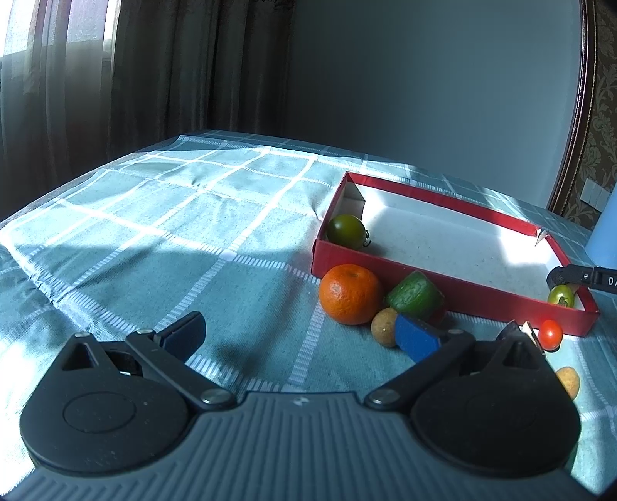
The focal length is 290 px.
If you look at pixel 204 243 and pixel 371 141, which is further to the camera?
pixel 371 141

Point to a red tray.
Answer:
(444, 287)

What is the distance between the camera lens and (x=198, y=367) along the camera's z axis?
0.14m

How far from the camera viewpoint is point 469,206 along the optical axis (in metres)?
0.34

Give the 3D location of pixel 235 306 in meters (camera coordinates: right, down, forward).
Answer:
(-0.044, 0.042, 0.189)

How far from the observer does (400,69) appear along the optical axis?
94.7cm

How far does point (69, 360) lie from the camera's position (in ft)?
0.21

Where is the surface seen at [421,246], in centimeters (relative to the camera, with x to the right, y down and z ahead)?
(12.8, 0.2, 28.8)

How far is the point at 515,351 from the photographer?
0.08 metres

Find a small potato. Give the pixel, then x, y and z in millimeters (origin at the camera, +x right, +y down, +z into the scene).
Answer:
(384, 326), at (51, 51, 167)

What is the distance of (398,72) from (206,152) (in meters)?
0.90

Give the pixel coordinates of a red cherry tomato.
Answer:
(550, 334)

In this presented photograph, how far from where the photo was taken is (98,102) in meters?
0.57

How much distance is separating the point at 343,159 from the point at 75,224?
1.542 feet

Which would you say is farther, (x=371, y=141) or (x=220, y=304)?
(x=371, y=141)

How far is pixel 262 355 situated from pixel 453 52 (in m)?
1.20

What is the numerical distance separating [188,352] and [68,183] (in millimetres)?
408

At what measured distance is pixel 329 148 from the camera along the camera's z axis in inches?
24.13

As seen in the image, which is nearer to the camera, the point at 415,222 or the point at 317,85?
the point at 415,222

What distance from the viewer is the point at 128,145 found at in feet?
2.41
